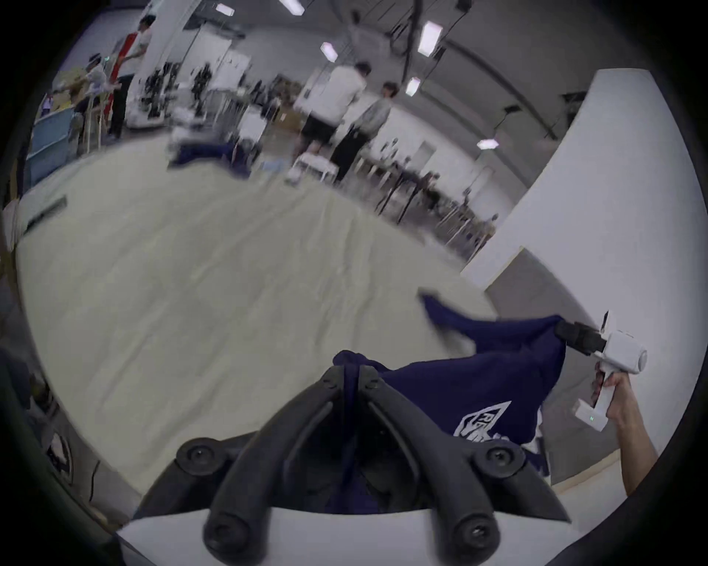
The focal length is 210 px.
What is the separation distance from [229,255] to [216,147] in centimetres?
58.1

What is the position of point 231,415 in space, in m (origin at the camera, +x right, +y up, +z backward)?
(-0.147, -0.157, -0.191)

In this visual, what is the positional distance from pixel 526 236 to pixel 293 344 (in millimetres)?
1492

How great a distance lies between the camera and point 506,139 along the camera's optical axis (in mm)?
5905

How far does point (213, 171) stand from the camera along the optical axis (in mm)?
524

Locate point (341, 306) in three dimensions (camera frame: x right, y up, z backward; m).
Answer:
(-0.026, -0.046, -0.417)

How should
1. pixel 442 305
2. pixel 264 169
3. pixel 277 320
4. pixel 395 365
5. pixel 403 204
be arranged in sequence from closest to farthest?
pixel 277 320 < pixel 395 365 < pixel 442 305 < pixel 264 169 < pixel 403 204

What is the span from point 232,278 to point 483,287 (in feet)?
4.38

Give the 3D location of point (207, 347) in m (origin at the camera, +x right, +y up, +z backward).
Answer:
(-0.197, -0.085, -0.229)

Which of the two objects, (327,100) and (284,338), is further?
(327,100)

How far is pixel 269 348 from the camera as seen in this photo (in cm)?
27.9

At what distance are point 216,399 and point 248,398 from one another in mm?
42

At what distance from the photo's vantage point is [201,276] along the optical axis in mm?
290

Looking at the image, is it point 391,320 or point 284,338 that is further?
point 391,320

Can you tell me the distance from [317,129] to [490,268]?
250.5 cm

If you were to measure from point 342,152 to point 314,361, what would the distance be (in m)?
3.03

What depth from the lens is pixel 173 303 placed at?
0.23m

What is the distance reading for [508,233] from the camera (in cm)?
125.0

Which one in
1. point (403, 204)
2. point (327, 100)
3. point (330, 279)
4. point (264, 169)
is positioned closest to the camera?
point (330, 279)

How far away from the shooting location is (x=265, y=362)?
263mm

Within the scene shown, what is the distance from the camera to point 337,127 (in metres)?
2.23

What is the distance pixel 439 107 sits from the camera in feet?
19.20

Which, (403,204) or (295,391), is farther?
(403,204)
